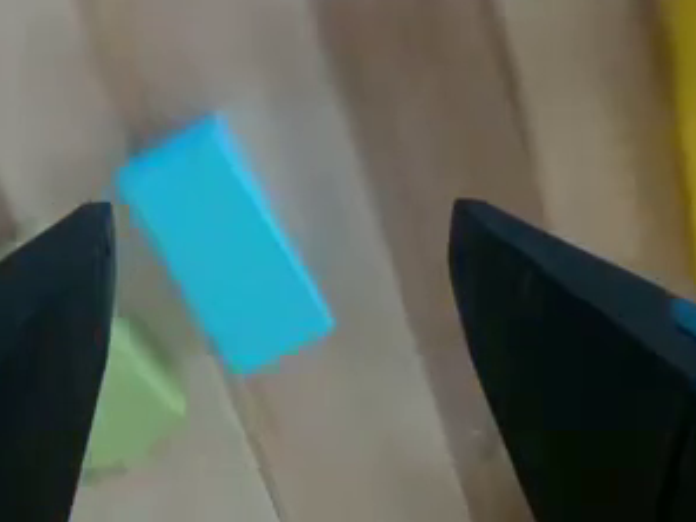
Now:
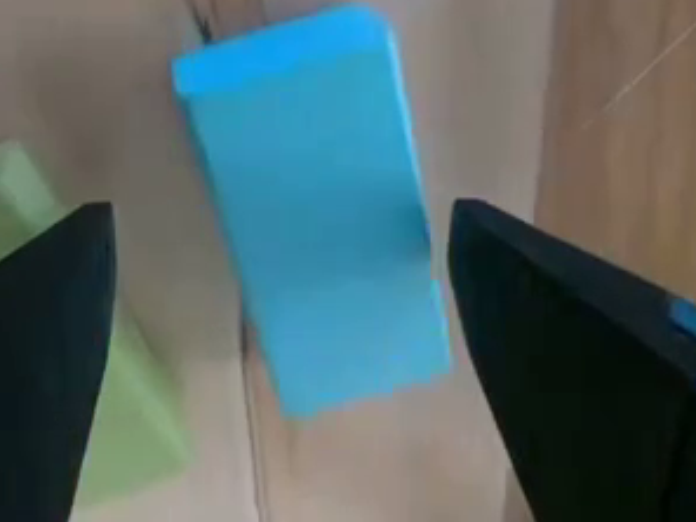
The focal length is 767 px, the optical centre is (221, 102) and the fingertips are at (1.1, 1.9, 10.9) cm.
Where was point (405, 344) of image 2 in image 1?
[301, 316]
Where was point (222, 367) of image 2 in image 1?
[201, 360]
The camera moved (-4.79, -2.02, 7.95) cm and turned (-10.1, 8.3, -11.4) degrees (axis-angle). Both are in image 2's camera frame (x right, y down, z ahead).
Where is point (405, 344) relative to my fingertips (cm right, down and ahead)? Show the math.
Match in image 1: (301, 316)
Lens distortion: small
With the camera's turn undone = (301, 316) rotated by (10.1, -8.3, 11.4) degrees = (160, 176)
Disparity in x = 160 - 405 = -245 px
Pixels from centre = 160 - 221 = -61 px
Depth = (focal length × move right - pixels from centre × move ahead) / disparity = (767 × (-4.79) - (-61) × 7.95) / (-245) = (-3673.93 - (-484.95)) / (-245) = -3188.98 / (-245) = 13.0 cm
Right of the camera = (x - centre x) × depth / focal length = (405 - 221) × 13.0 / 767 = 3.1 cm
Down from the camera = (y - centre y) × depth / focal length = (344 - 102) × 13.0 / 767 = 4.1 cm
From the fingertips = (right, down, depth) - fingertips = (3.1, 4.1, 13.0) - (1.1, 1.9, 10.9) = (2.0, 2.2, 2.1) cm
Would closing now pinch that exact spot? no
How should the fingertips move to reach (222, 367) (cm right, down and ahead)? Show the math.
Match in image 1: (201, 360)
Lens distortion: small
With the camera's turn undone = (201, 360) rotated by (10.1, -8.3, 11.4) degrees = (56, 201)
Disparity in x = 56 - 222 = -166 px
Pixels from centre = 56 - 221 = -165 px
Depth = (focal length × move right - pixels from centre × move ahead) / disparity = (767 × (-4.79) - (-165) × 7.95) / (-166) = (-3673.93 - (-1311.75)) / (-166) = -2362.18 / (-166) = 14.2 cm
Right of the camera = (x - centre x) × depth / focal length = (222 - 221) × 14.2 / 767 = 0.0 cm
Down from the camera = (y - centre y) × depth / focal length = (367 - 102) × 14.2 / 767 = 4.9 cm
From the fingertips = (right, down, depth) - fingertips = (0.0, 4.9, 14.2) - (1.1, 1.9, 10.9) = (-1.1, 3.0, 3.3) cm
Would closing now pinch that exact spot? no
